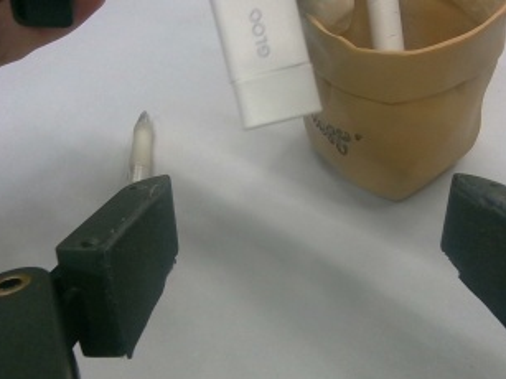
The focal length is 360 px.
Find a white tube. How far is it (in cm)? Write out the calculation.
Pixel: (271, 73)
Endpoints: (228, 65), (305, 46)
Apparent size = √((305 − 228)² + (65 − 46)²) = 79 px
Real size ≈ 1.9 cm
Depth = focal length × real size ÷ apparent size = 360 × 1.9 ÷ 79 = 8.7 cm
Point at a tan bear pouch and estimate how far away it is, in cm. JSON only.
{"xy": [393, 129], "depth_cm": 13.1}
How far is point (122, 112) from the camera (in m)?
0.253
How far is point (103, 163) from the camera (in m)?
0.223
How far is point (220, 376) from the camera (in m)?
0.134
